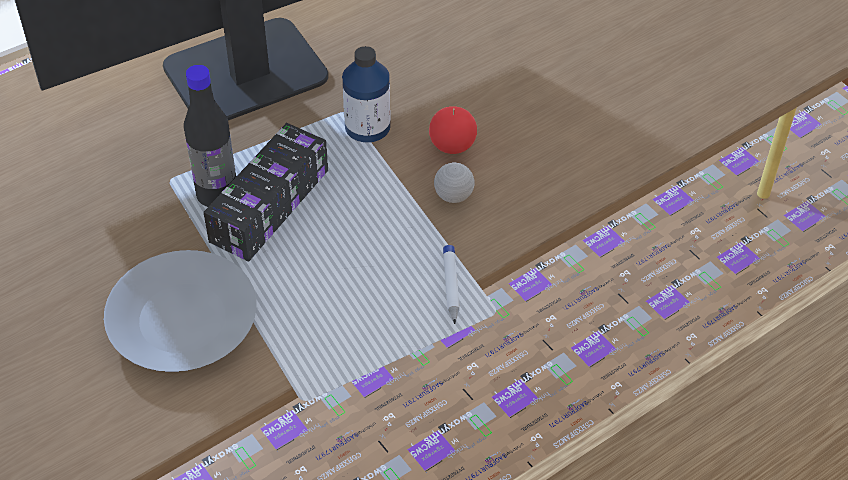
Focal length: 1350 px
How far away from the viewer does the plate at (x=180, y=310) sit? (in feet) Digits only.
5.8
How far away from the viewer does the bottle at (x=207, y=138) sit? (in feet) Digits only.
5.9
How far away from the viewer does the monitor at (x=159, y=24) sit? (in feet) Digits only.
6.3
